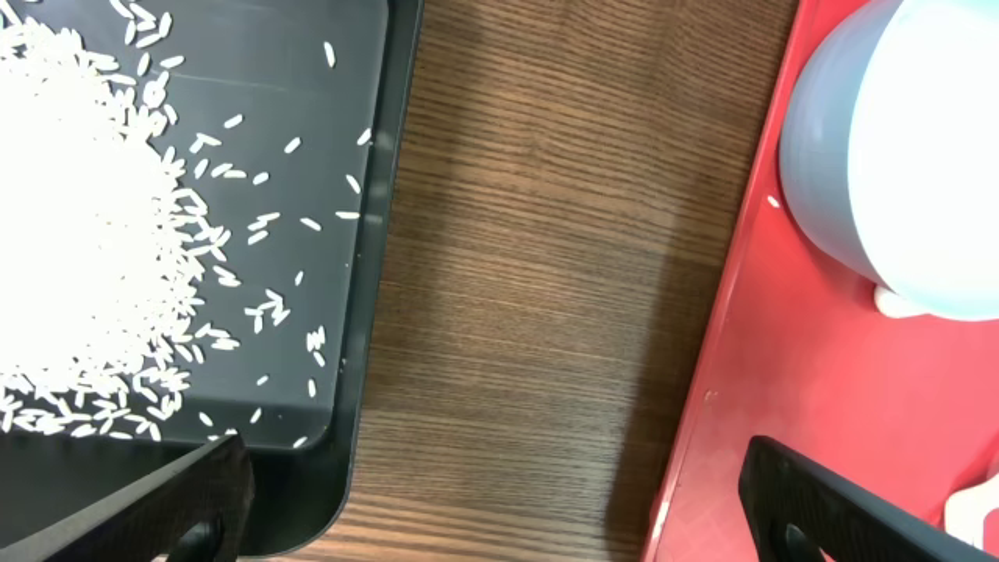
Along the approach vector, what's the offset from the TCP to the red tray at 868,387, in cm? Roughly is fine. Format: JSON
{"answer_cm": 11}
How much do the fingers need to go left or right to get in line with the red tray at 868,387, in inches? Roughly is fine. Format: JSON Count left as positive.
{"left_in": -7}
